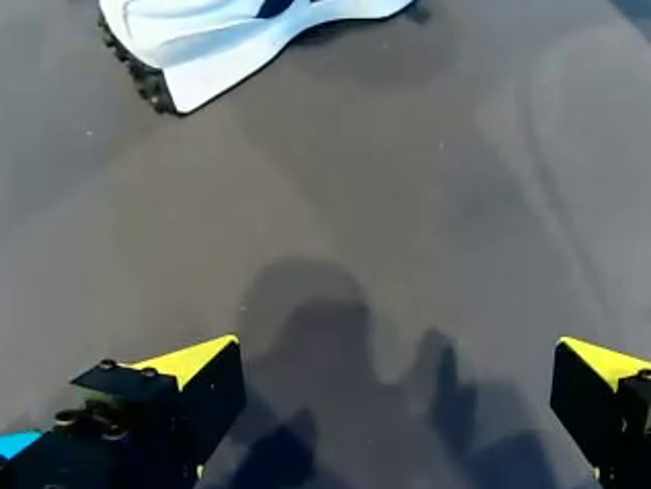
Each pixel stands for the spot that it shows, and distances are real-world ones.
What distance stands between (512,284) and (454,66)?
153 mm

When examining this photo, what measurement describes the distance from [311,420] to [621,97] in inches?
12.61

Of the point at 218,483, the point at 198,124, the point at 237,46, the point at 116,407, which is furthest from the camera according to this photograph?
the point at 198,124

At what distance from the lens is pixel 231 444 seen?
0.732 ft

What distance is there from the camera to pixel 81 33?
0.283 m

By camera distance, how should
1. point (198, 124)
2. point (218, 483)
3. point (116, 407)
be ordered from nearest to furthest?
point (116, 407)
point (218, 483)
point (198, 124)

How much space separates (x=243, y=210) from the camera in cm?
25.2

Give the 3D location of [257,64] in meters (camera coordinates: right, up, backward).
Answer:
(-0.047, 0.113, -0.261)

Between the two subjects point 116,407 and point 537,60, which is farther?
point 537,60

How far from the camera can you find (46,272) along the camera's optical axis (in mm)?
243

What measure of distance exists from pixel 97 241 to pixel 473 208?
0.234 m

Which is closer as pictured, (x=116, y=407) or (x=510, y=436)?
(x=116, y=407)

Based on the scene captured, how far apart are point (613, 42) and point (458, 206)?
8.68 inches

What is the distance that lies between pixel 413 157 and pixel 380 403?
147 mm

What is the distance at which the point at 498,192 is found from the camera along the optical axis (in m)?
0.252

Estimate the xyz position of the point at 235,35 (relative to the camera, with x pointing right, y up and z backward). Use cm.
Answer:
(-5.7, 11.8, -22.9)

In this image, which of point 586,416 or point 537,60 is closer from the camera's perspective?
point 586,416

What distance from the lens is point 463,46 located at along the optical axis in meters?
0.276

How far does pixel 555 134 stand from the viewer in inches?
10.27

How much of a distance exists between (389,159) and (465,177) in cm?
4.9

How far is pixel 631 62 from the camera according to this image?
0.276 m

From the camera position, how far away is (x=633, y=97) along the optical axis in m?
0.268

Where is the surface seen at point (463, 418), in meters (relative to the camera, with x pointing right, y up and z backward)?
(0.073, -0.101, -0.224)
